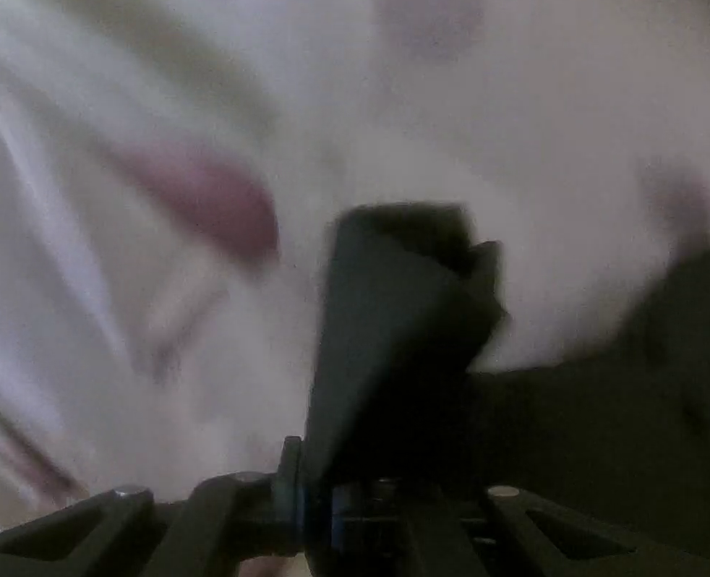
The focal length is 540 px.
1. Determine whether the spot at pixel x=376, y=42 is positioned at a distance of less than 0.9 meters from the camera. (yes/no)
Yes
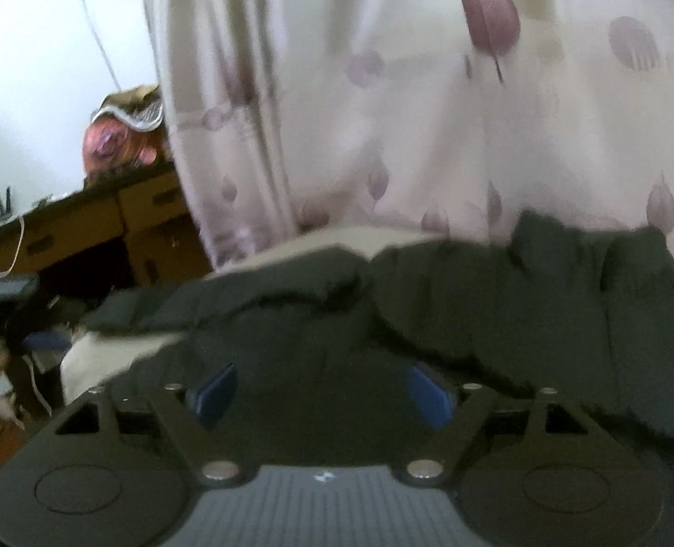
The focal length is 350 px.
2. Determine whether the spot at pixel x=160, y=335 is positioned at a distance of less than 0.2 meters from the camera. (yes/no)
No
